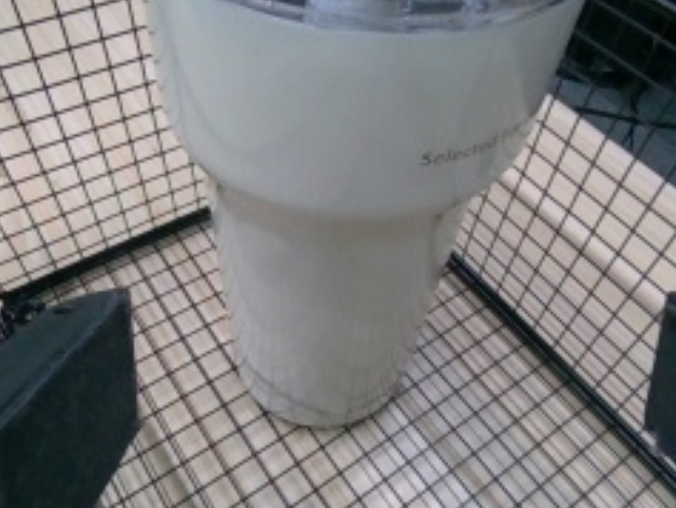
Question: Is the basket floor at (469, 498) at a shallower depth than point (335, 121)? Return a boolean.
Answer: False

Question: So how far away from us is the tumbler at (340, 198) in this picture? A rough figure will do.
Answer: 13 cm

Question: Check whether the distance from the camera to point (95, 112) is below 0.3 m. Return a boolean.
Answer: False

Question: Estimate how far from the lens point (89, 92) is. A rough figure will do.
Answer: 39 cm

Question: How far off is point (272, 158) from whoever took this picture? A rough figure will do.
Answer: 13 cm

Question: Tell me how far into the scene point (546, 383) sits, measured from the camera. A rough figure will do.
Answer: 28 cm

